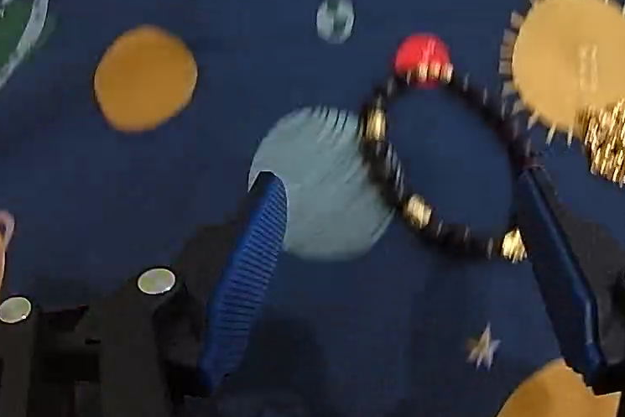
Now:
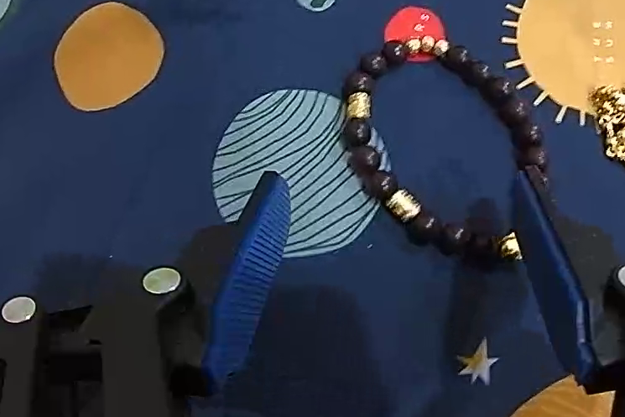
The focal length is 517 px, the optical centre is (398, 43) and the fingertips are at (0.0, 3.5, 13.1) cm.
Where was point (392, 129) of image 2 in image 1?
[405, 146]
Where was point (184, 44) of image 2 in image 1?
[215, 68]
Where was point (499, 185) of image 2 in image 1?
[500, 194]
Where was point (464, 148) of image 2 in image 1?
[468, 163]
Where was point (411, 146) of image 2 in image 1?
[422, 160]
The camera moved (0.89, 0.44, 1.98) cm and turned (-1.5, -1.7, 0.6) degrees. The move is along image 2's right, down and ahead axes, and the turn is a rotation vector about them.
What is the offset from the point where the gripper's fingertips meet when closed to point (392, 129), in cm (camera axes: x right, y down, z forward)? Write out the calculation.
Same point in image 1: (405, 146)
Lens distortion: small
With the camera's turn undone = (405, 146) rotated by (1.5, 1.7, -0.6) degrees = (421, 132)
Parallax in x = 421 - 392 = 29 px
Pixels from centre = 421 - 398 = 23 px
Depth = (focal length · move right - pixels from centre · move ahead) / parallax = (517 · 0.89 - 23 · 1.98) / 29 = (460.13 - 45.54) / 29 = 414.59 / 29 = 14.3 cm
Right of the camera = (x - centre x) · depth / focal length = (392 - 398) · 14.3 / 517 = -0.2 cm
Down from the camera = (y - centre y) · depth / focal length = (129 - 43) · 14.3 / 517 = 2.4 cm
Offset = (right, down, depth) - fingertips = (-0.2, 2.4, 14.3) - (0.0, 3.5, 13.1) = (-0.2, -1.1, 1.2) cm
If I closed now, would that point be between the fingertips? maybe
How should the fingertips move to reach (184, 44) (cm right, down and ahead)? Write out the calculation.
Same point in image 1: (215, 68)
Lens distortion: too large to triangulate
Estimated depth ≈ 14.8 cm
Right of the camera ≈ -6.5 cm
Down from the camera ≈ 0.0 cm
Offset = (right, down, depth) - fingertips = (-6.5, 0.0, 14.8) - (0.0, 3.5, 13.1) = (-6.5, -3.5, 1.7) cm
If I closed now, would that point be between the fingertips? no
